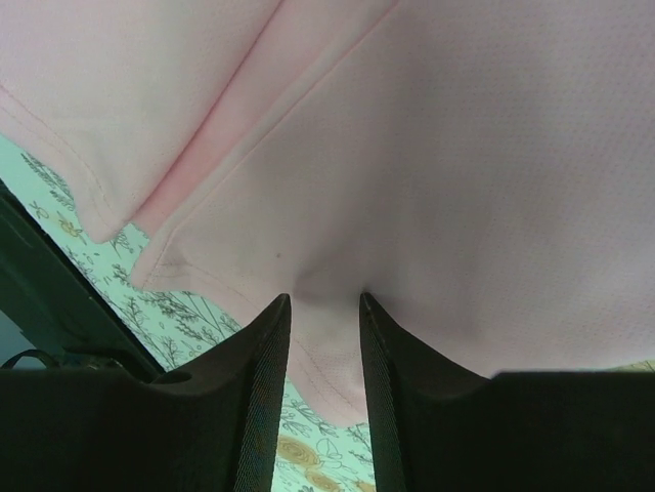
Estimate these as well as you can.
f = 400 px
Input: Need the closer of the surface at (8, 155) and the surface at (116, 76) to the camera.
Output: Going with the surface at (116, 76).
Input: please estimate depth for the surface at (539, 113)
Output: 9.1 cm from the camera.
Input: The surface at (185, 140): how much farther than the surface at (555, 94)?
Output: Depth difference is 4.5 cm.
